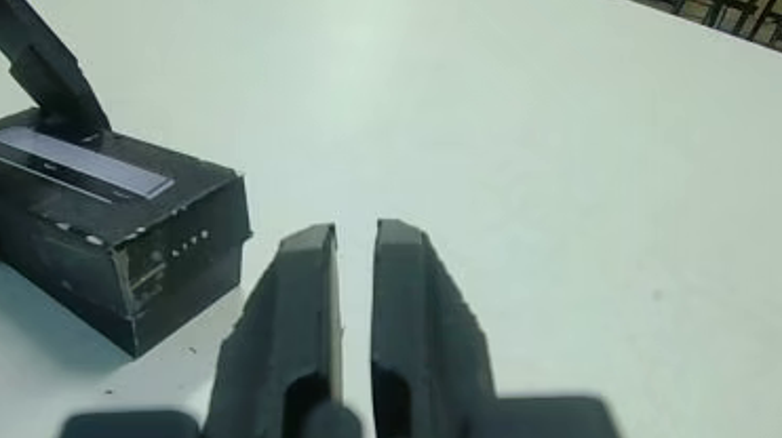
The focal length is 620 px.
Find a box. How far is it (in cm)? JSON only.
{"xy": [123, 226], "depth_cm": 18.0}
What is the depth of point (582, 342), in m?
0.23
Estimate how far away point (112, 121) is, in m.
0.29
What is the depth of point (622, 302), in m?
0.25
